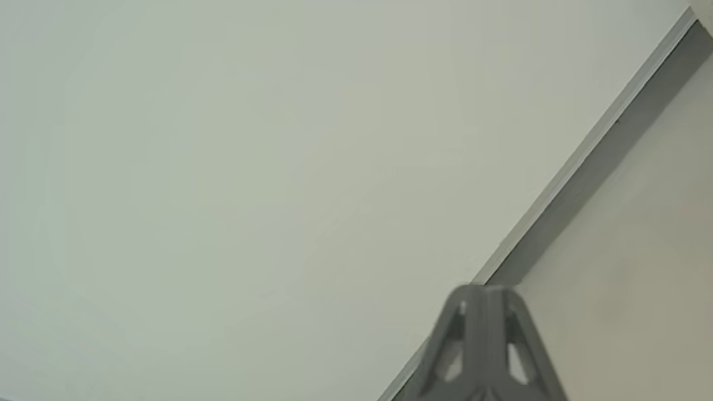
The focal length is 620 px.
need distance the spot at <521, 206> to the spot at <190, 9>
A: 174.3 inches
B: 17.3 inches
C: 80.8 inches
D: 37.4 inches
B

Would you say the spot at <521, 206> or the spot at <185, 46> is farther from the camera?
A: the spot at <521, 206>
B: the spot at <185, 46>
A

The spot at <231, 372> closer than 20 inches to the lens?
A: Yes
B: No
B

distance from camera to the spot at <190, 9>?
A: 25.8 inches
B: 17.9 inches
A

